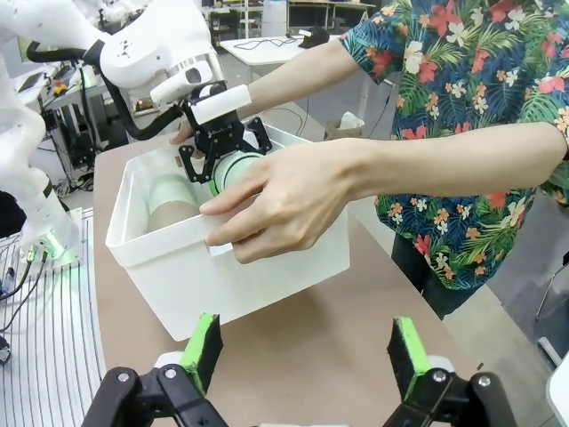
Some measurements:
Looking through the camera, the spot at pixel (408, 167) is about 10.9 in away.
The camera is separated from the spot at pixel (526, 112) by 13.0 in.
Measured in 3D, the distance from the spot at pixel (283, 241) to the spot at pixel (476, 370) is 18.7 in.
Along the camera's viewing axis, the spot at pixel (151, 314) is 21.5 in out.
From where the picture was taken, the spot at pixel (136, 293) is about 22.6 in away.
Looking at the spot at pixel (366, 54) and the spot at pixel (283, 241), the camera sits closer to the spot at pixel (283, 241).
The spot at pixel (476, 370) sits 18.5 in from the camera.
